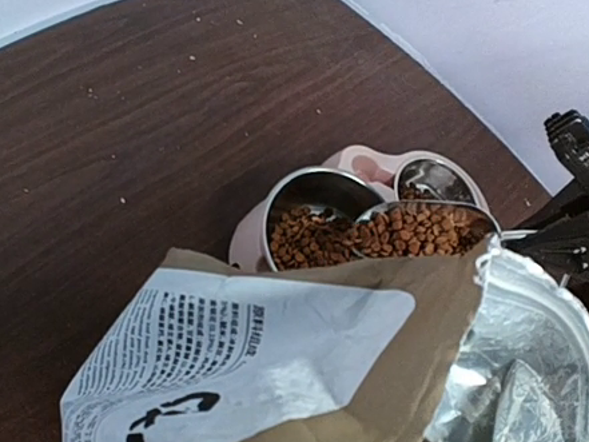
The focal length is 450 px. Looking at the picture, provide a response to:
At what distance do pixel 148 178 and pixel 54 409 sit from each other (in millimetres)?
237

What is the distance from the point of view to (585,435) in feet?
0.452

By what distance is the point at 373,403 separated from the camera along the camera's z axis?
96 mm

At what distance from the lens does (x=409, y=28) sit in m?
0.722

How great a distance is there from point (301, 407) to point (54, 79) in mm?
500

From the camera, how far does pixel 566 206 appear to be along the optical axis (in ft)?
0.941

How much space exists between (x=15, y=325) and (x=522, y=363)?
0.365 m

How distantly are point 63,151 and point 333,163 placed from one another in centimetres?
27.8

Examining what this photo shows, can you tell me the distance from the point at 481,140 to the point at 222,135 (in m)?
0.394

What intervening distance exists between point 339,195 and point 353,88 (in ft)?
0.757

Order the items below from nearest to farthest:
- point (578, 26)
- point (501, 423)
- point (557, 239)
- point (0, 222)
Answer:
point (501, 423)
point (557, 239)
point (0, 222)
point (578, 26)

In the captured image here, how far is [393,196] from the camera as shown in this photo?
447 millimetres

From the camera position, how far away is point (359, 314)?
0.420 feet

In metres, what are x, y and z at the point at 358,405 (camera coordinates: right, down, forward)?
(0.015, 0.042, 0.096)

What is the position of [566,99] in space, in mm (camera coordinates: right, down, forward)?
(426, -190, 597)

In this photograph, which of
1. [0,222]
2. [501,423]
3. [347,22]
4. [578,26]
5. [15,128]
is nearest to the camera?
[501,423]

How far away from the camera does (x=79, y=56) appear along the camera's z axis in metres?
0.480

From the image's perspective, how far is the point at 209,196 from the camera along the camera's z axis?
1.444ft

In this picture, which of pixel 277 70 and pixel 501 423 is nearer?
pixel 501 423

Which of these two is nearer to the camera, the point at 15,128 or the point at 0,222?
the point at 0,222

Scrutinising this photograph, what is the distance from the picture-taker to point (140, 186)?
422mm

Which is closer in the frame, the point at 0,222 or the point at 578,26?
the point at 0,222

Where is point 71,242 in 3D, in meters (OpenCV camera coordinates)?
(-0.202, 0.018, 0.371)
